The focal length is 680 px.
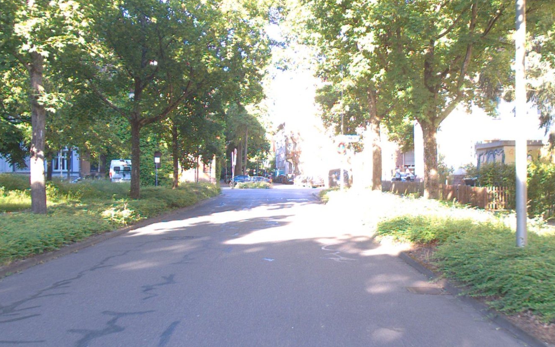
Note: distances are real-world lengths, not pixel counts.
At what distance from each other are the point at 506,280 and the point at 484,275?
683 mm

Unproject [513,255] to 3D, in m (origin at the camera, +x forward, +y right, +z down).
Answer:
(8.82, 3.08, 1.02)

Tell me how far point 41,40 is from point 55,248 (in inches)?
209

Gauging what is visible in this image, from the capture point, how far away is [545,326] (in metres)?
6.49

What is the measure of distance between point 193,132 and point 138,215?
14.6m

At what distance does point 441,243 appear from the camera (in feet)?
43.6

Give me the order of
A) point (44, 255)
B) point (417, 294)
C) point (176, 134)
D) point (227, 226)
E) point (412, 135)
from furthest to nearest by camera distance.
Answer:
point (412, 135) → point (176, 134) → point (227, 226) → point (44, 255) → point (417, 294)

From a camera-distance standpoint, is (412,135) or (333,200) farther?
(412,135)

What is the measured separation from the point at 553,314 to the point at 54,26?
15.0 metres

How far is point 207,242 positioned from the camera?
16459 millimetres

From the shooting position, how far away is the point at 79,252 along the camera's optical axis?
48.8 feet

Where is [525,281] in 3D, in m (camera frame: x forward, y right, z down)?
(7.57, 2.78, 1.15)

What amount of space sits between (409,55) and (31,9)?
37.4 feet

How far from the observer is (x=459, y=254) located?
33.4 ft

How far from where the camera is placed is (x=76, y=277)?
10941 mm

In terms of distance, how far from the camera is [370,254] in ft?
44.7

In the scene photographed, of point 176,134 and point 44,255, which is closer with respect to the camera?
point 44,255

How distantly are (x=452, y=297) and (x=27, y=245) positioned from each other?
816 centimetres

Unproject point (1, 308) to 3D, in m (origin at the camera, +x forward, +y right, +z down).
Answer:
(8.44, -3.39, 1.58)

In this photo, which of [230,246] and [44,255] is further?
[230,246]

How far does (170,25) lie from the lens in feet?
81.3

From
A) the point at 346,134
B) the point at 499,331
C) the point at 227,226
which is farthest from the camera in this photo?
the point at 346,134

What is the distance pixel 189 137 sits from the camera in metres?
36.7
